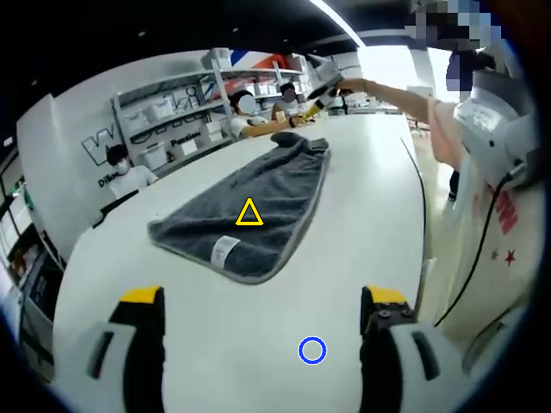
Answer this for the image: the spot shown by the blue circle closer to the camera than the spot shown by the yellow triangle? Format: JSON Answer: {"result": true}
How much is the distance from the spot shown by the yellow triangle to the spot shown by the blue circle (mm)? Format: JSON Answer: {"result_mm": 253}
